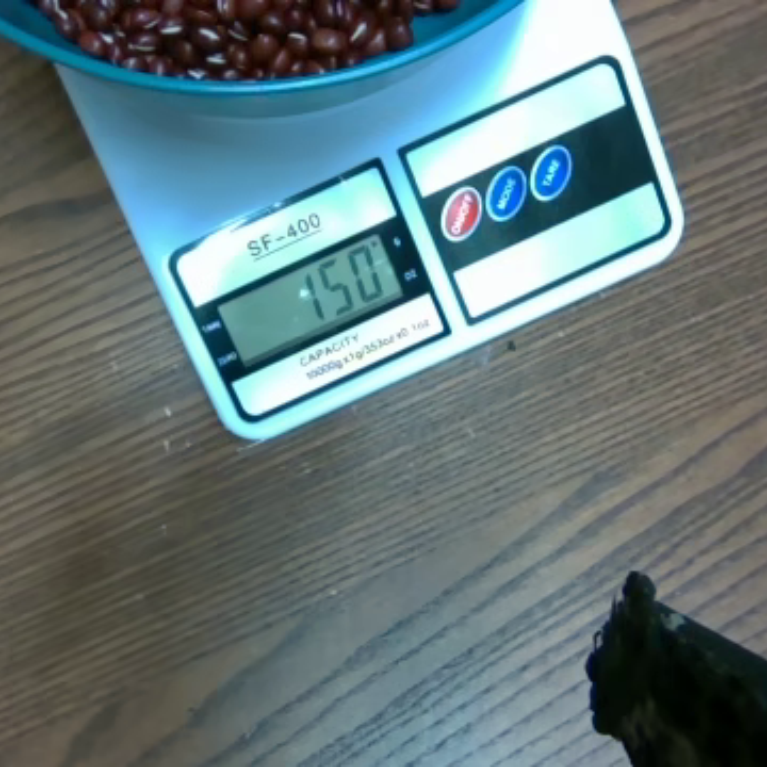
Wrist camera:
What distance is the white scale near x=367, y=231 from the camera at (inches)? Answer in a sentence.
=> The white scale near x=367, y=231 appears at a camera distance of 8.0 in.
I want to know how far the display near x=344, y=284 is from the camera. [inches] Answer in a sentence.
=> The display near x=344, y=284 lies at roughly 8.1 in from the camera.
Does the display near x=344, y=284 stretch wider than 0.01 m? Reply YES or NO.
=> YES
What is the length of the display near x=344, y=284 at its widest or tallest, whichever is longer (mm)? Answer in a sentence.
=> The longest side of the display near x=344, y=284 is approximately 52 mm.
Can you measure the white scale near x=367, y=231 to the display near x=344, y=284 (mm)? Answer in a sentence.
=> The direct distance between the white scale near x=367, y=231 and the display near x=344, y=284 works out to 17 mm.
